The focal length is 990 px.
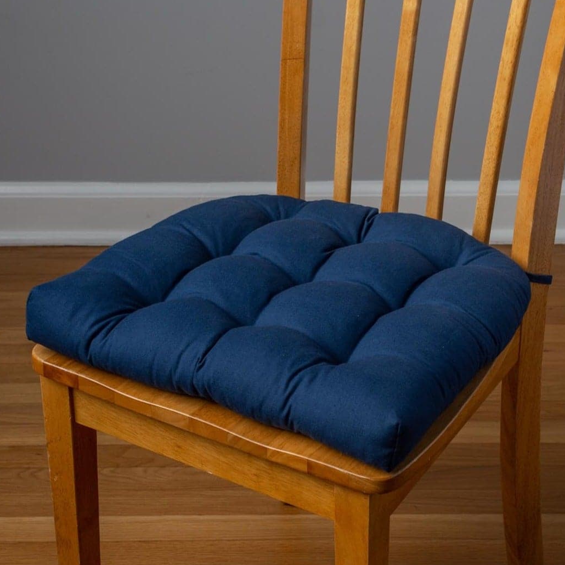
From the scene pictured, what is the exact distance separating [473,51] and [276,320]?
52.3 inches

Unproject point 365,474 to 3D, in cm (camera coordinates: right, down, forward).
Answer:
(6, 15, 75)

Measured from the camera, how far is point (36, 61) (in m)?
2.11

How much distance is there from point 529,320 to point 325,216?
0.24 m

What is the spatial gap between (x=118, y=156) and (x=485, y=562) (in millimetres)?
1274

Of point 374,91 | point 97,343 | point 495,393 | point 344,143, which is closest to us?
point 97,343

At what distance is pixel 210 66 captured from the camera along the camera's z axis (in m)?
2.10

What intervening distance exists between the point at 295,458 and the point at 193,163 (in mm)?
1462

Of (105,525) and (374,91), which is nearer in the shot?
(105,525)

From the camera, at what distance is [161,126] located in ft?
7.05

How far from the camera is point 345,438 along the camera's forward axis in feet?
2.47

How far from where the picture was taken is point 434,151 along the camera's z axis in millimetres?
1074

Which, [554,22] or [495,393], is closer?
[554,22]

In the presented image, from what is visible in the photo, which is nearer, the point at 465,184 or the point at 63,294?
the point at 63,294

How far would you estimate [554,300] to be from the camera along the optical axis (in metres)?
1.92

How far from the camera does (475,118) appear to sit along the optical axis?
210 cm

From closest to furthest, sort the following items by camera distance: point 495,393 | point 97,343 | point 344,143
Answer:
point 97,343, point 344,143, point 495,393

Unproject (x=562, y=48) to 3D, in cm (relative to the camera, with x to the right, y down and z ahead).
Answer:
(26, -22, 93)

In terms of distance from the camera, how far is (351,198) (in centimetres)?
217

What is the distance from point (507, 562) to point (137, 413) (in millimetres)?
553

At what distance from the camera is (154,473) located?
4.73ft

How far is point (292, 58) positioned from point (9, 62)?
116 cm

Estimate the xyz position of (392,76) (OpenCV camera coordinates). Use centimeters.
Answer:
(23, -43, 211)
